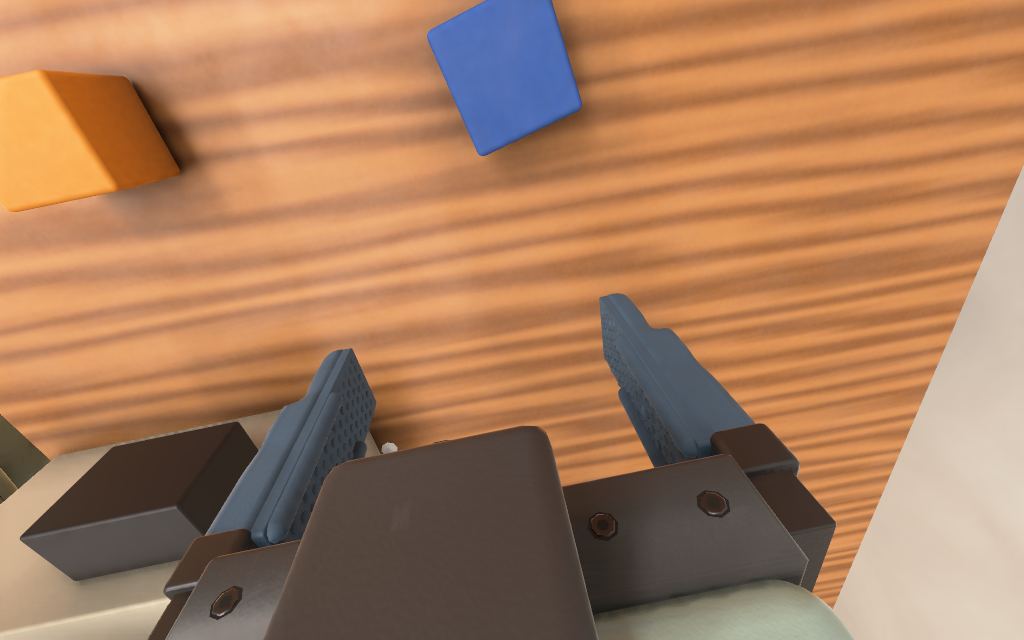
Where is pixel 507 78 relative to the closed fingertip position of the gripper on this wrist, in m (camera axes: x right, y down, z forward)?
(0.009, -0.123, 0.025)

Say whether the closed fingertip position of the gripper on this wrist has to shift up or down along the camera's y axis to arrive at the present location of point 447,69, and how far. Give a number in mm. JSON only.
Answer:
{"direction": "up", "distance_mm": 125}

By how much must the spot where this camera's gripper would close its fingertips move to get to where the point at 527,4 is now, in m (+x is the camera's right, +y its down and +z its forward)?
(0.018, -0.147, 0.013)

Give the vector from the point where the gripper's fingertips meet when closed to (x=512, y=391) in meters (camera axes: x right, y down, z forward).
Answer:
(0.012, 0.047, 0.173)

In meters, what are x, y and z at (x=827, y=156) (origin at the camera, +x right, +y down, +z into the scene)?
(0.208, -0.108, 0.262)

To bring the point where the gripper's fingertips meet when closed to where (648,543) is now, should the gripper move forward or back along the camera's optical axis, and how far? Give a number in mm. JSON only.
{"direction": "back", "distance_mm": 98}

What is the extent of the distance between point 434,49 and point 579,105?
2.76 inches

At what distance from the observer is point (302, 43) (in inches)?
8.16

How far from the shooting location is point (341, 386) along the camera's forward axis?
0.134 meters

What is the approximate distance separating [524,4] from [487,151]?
2.38 inches

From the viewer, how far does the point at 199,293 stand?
0.265m

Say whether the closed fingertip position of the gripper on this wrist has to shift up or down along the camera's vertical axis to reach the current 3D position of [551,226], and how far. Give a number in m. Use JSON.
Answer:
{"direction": "up", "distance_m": 0.075}

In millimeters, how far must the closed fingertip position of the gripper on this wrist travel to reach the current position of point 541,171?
143

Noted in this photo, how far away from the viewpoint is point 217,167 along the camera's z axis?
0.757 ft

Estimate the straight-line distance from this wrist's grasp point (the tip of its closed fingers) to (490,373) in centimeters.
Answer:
16.5

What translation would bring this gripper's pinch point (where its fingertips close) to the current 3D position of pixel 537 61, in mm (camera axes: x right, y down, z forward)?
(23, -130, 23)

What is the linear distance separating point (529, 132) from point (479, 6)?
54 mm

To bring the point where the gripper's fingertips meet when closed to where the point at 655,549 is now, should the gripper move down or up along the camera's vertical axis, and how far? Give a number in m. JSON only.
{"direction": "down", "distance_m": 0.021}

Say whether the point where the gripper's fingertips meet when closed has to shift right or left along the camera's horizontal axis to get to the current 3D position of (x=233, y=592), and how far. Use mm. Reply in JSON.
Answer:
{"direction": "left", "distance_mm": 33}

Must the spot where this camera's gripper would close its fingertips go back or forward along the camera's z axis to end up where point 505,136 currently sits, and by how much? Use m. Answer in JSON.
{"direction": "forward", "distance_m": 0.036}
